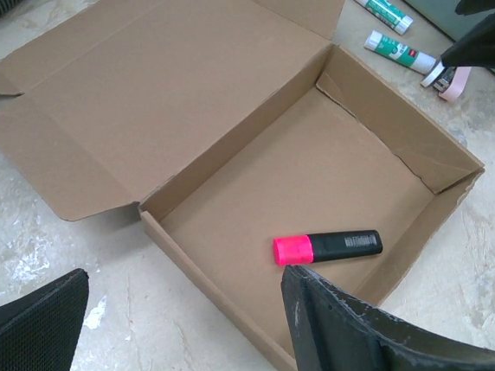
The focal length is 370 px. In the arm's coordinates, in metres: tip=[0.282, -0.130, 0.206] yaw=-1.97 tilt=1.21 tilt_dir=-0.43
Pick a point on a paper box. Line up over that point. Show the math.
Paper box: at (193, 111)
Where the gripper would land: (180, 316)
Error right in the picture ~ 0.005 m
Error up in the picture ~ 0.174 m
Picture right, in the arm's axes = (cos(yaw), sin(yaw)) = (cos(-1.97), sin(-1.97)) = (-0.389, -0.921)
Picture up, in the arm's axes = (-sin(yaw), cos(yaw)) = (0.921, -0.389)
Move = error right * picture right + error up * picture up = 0.005 * (-0.389, -0.921) + 0.174 * (0.921, -0.389) = (0.158, -0.072) m
Target = tip + move = (0.282, -0.130) + (0.158, -0.072) = (0.440, -0.202) m
Length of the move = sqrt(0.158**2 + (-0.072)**2) = 0.174 m
Already lined up (within 0.02 m)? 0.174 >= 0.02, so no
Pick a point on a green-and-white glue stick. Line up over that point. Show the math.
Green-and-white glue stick: at (389, 47)
Where the gripper would land: (180, 316)
Error right in the picture ~ 0.236 m
Error up in the picture ~ 0.306 m
Picture right, in the arm's axes = (cos(yaw), sin(yaw)) = (cos(-1.97), sin(-1.97)) = (-0.389, -0.921)
Picture up, in the arm's axes = (-sin(yaw), cos(yaw)) = (0.921, -0.389)
Move = error right * picture right + error up * picture up = 0.236 * (-0.389, -0.921) + 0.306 * (0.921, -0.389) = (0.190, -0.336) m
Target = tip + move = (0.282, -0.130) + (0.190, -0.336) = (0.472, -0.466) m
Length of the move = sqrt(0.190**2 + (-0.336)**2) = 0.386 m
Already lined up (within 0.02 m)? 0.386 >= 0.02, so no
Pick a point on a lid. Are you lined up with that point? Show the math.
Lid: at (147, 75)
Where the gripper would land: (180, 316)
Error right in the picture ~ -0.040 m
Error up in the picture ~ 0.221 m
Picture right, in the arm's axes = (cos(yaw), sin(yaw)) = (cos(-1.97), sin(-1.97)) = (-0.389, -0.921)
Picture up, in the arm's axes = (-sin(yaw), cos(yaw)) = (0.921, -0.389)
Move = error right * picture right + error up * picture up = -0.040 * (-0.389, -0.921) + 0.221 * (0.921, -0.389) = (0.219, -0.049) m
Target = tip + move = (0.282, -0.130) + (0.219, -0.049) = (0.501, -0.179) m
Length of the move = sqrt(0.219**2 + (-0.049)**2) = 0.224 m
Lined up (within 0.02 m)? 0.224 >= 0.02, so no
